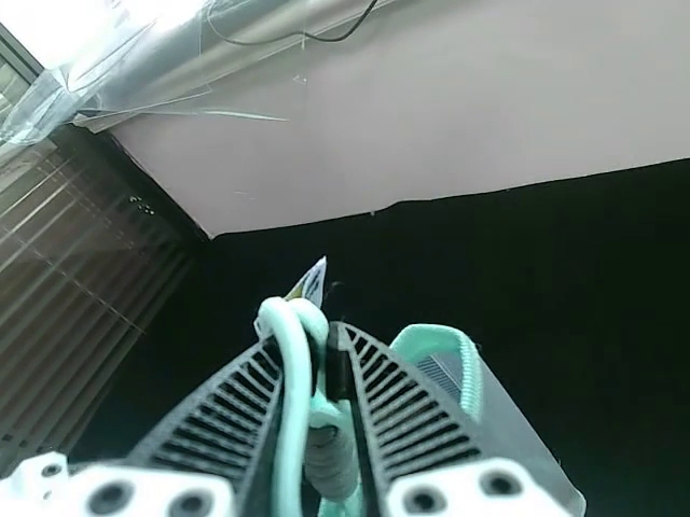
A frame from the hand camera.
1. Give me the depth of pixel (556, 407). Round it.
37 cm.
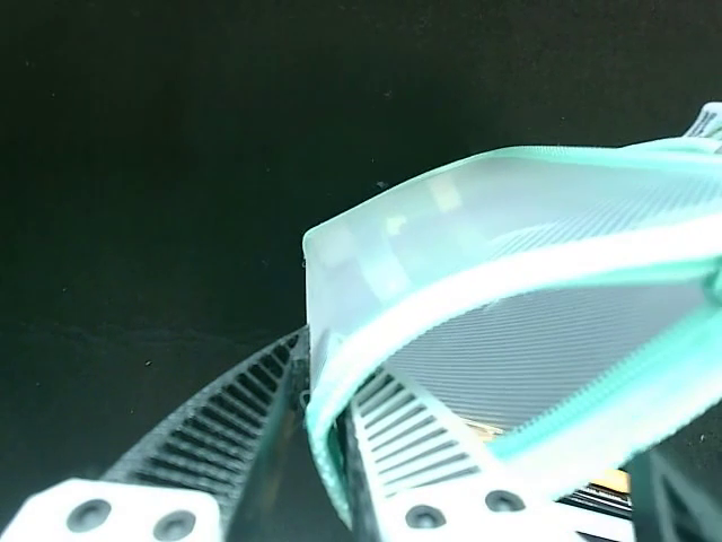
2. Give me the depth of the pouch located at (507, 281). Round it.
10 cm.
